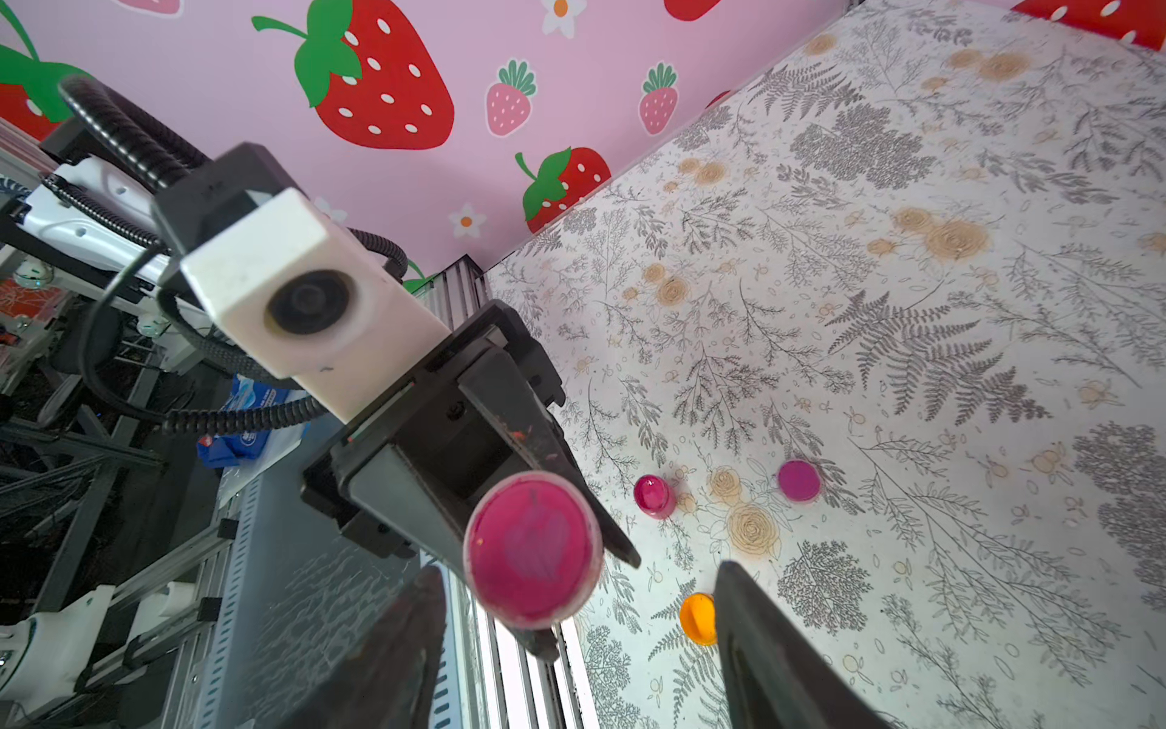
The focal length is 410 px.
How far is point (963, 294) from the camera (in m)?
0.354
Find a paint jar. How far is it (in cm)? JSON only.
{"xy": [532, 548], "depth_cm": 9.4}
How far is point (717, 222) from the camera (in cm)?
51.3
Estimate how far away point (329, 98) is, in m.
0.520
